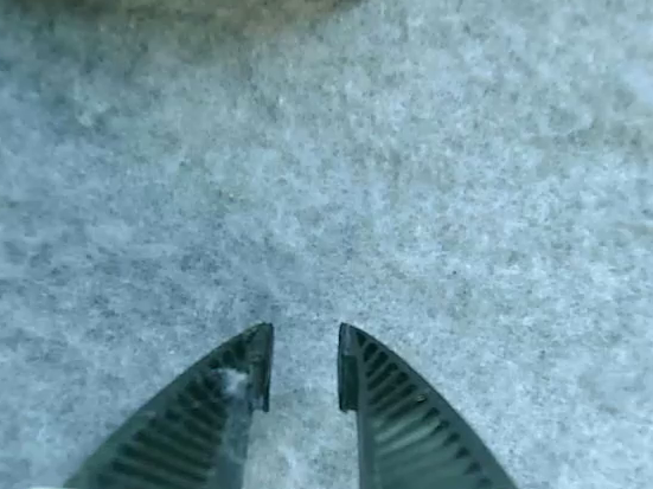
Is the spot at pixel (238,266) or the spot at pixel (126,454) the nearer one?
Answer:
the spot at pixel (126,454)
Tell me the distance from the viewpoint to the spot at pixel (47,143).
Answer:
~129 mm
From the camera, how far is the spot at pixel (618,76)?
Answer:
~146 mm
